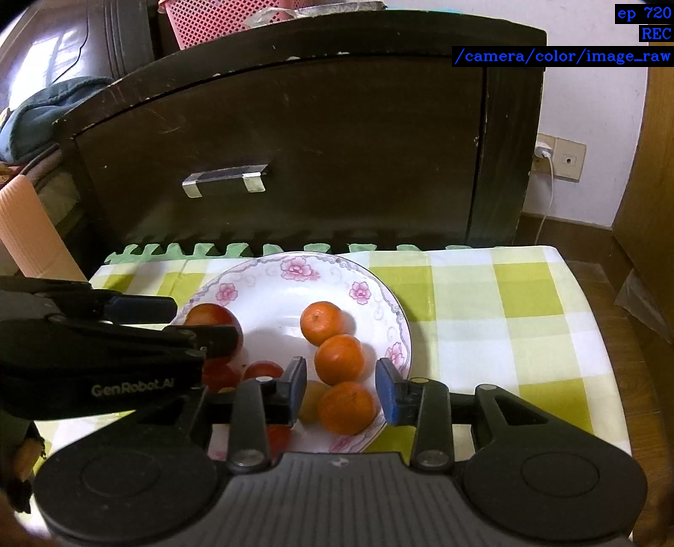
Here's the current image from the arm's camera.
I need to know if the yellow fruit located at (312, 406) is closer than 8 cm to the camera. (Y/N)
N.

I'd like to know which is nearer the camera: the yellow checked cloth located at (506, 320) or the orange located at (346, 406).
The orange.

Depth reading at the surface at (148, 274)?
Around 33 cm.

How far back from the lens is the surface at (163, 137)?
Around 25 cm.

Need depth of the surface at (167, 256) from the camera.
Around 34 cm.

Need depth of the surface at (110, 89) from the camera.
Around 21 cm.

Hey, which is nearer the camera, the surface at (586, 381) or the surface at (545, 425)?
The surface at (545, 425).

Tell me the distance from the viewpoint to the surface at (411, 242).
Around 30 cm.

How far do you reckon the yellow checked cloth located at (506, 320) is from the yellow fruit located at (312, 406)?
Around 16 cm.

